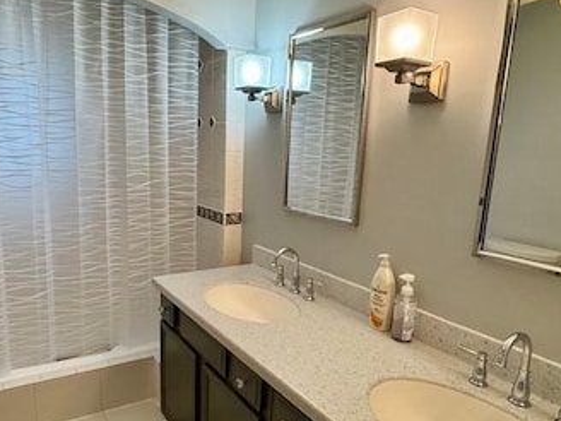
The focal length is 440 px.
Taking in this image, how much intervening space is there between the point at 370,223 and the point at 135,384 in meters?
1.41

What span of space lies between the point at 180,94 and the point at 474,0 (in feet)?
4.35

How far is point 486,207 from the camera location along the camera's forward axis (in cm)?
127

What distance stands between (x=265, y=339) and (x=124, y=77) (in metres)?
1.37

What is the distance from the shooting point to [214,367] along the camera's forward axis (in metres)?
1.48

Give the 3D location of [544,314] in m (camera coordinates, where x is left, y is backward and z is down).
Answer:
(-0.63, -1.17, 0.26)

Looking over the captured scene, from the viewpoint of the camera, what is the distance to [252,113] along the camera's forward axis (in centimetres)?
215

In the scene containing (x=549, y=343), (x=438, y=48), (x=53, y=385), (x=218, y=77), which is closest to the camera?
(x=549, y=343)

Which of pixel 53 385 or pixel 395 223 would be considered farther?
pixel 53 385

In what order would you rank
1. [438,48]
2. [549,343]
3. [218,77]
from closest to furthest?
[549,343] < [438,48] < [218,77]

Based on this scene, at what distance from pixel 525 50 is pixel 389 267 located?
2.23 ft

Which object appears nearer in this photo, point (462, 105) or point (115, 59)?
point (462, 105)

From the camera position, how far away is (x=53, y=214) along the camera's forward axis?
190 cm

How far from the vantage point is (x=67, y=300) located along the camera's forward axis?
1991 mm

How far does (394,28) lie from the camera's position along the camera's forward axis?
1.33 m

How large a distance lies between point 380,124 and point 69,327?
1686mm

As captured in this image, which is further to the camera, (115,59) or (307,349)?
(115,59)

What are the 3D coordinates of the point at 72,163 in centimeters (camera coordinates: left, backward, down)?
(97, -191, -21)

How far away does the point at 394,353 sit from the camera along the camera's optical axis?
52.1 inches

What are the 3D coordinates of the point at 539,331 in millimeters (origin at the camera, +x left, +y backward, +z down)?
(-626, -1174, 304)

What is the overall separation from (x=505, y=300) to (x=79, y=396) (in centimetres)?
180

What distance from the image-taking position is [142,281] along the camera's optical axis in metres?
2.19

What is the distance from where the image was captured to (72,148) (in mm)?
1902
